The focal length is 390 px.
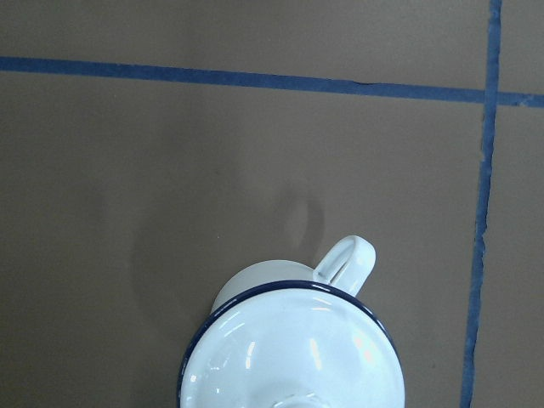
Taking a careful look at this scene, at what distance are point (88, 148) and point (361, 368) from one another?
227mm

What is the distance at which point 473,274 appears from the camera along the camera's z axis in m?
0.297

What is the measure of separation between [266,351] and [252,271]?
0.332 ft

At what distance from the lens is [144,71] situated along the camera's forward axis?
0.908 ft

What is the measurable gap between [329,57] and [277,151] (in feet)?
0.252

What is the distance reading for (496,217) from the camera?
0.968ft

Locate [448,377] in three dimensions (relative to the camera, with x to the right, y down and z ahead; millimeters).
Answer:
(134, 131, 300)

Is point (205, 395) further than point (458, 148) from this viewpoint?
No

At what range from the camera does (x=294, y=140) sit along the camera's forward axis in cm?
28.5

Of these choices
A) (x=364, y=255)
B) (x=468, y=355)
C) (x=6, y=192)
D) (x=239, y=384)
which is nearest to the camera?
(x=239, y=384)

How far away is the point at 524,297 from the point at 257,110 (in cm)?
24.6

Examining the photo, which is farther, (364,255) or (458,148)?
(458,148)

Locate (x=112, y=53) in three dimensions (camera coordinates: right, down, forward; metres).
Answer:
(-0.111, -0.106, 0.275)

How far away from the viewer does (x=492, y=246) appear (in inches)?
11.65

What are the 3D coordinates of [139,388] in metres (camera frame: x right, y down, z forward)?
(-0.097, 0.133, 0.288)

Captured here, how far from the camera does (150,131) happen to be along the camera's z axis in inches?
10.98

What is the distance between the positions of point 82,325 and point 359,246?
204mm

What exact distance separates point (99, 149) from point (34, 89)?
0.198 feet

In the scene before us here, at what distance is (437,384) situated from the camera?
300mm

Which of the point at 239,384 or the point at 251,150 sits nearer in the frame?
the point at 239,384

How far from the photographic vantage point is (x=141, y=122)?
0.913ft

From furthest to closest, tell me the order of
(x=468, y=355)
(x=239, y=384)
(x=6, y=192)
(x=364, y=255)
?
1. (x=468, y=355)
2. (x=6, y=192)
3. (x=364, y=255)
4. (x=239, y=384)

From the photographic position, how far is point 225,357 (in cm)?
18.0
